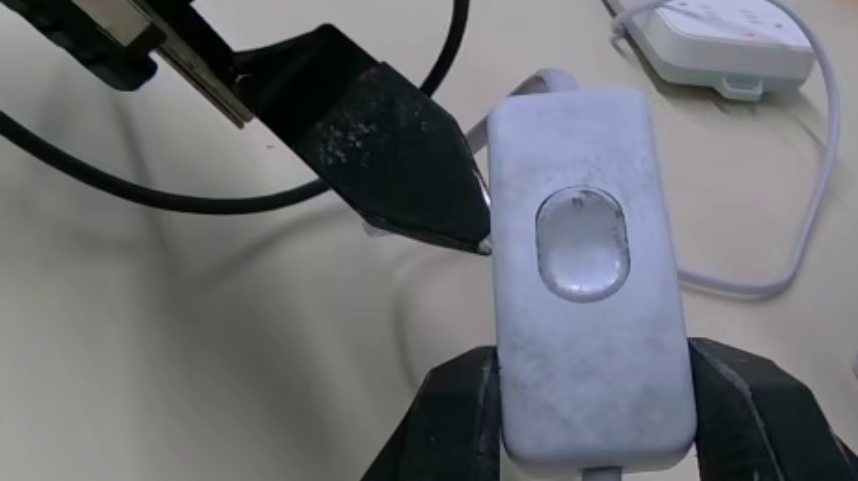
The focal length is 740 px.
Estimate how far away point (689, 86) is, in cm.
38.3
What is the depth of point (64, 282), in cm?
21.7
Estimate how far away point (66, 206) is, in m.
0.237
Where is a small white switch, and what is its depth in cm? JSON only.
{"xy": [584, 291], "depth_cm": 9.6}
